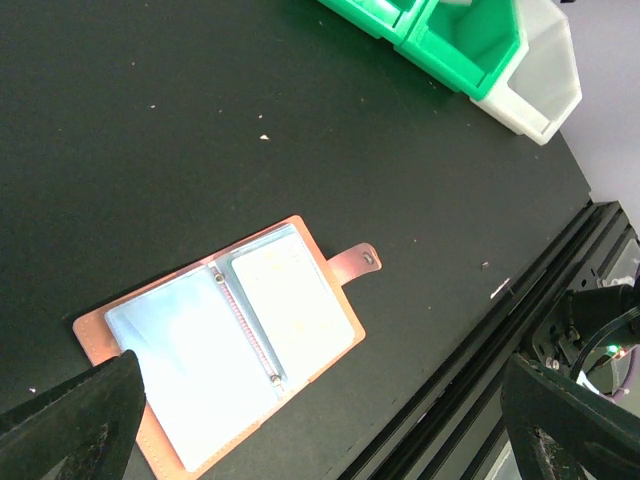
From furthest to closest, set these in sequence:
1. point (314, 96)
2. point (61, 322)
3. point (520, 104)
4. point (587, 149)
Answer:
point (587, 149), point (520, 104), point (314, 96), point (61, 322)

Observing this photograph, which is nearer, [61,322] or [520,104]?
[61,322]

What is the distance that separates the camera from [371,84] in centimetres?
38.4

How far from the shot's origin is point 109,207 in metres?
0.23

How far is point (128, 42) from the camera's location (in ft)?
0.85

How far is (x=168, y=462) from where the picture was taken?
8.01 inches

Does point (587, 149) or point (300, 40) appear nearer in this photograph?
point (300, 40)

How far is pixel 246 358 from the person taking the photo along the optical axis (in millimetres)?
236

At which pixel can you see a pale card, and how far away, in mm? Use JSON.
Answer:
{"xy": [295, 301], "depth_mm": 262}

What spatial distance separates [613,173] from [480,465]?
0.54 m

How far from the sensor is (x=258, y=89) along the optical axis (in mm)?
307

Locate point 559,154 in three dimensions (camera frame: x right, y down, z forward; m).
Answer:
(0.347, -0.130, 0.569)

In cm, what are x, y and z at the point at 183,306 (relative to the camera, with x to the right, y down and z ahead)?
(-7.9, 3.6, 22.4)

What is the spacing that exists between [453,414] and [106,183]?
0.30 metres

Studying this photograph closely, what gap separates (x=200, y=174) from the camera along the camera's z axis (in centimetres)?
26.1

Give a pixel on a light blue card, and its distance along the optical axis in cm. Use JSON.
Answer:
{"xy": [190, 370], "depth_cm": 21.8}

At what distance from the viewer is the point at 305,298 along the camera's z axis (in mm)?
267

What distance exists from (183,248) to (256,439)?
0.12 m

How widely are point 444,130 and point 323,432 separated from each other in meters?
0.33
